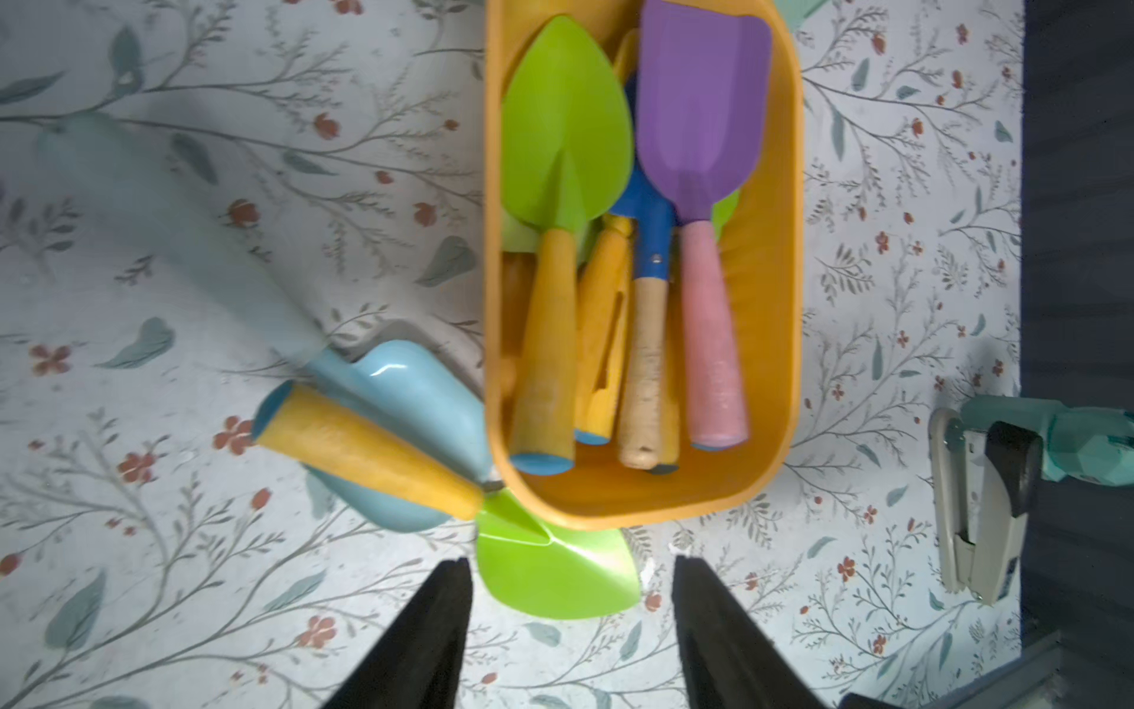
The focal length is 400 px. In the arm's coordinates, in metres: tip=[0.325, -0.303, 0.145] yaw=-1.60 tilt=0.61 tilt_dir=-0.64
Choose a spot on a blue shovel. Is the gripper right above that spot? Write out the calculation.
Blue shovel: pixel (400, 393)
Going straight down, the gripper lands at: (478, 459)
Gap right in the picture ~ -0.038 m
Gap up in the picture ~ 0.035 m
Picture right, in the arm's axes = (cos(yaw), sin(yaw)) = (cos(-1.60), sin(-1.60)) = (-0.029, -1.000)
Picture up, in the arm's axes = (-sin(yaw), cos(yaw)) = (1.000, -0.029)
Move = gap right * picture right + gap up * picture up = -0.038 * (-0.029, -1.000) + 0.035 * (1.000, -0.029) = (0.036, 0.037) m
Goal = tip + move = (0.325, -0.303) + (0.036, 0.037) = (0.361, -0.266) m
Length of the move = sqrt(0.036**2 + 0.037**2) = 0.052 m
Lined up (within 0.02 m)? 0.052 >= 0.02, so no
